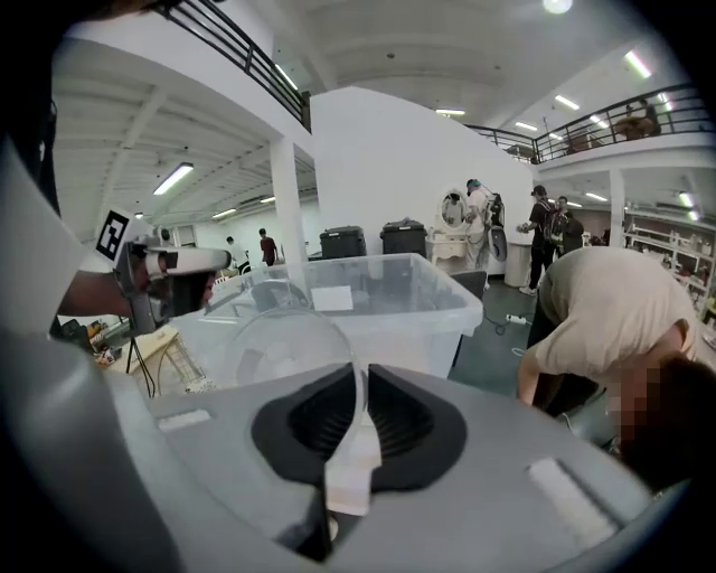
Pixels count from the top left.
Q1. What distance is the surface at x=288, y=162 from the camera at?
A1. Around 1.79m.

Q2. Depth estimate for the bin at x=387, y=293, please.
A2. Around 0.58m.

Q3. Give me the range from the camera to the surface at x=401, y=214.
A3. Around 2.62m.

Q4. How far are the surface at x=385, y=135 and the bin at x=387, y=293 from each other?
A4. Around 2.95m.

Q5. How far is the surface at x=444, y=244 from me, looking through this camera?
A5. Around 2.34m.

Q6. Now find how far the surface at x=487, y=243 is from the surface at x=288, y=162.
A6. Around 2.88m.

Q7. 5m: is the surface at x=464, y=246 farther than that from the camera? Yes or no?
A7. No.

